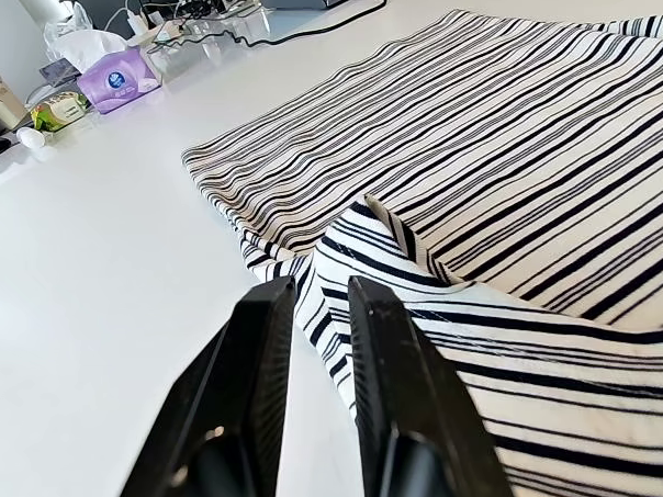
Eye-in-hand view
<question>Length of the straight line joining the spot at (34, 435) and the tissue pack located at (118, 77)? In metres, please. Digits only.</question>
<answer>0.601</answer>
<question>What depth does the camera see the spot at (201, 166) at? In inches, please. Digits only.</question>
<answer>12.4</answer>
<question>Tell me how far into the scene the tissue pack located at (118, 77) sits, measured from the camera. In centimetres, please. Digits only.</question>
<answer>57.5</answer>
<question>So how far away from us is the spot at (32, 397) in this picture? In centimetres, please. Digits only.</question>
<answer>17.5</answer>
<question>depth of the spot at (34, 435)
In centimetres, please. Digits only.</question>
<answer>15.7</answer>
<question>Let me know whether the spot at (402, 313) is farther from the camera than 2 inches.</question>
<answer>Yes.</answer>
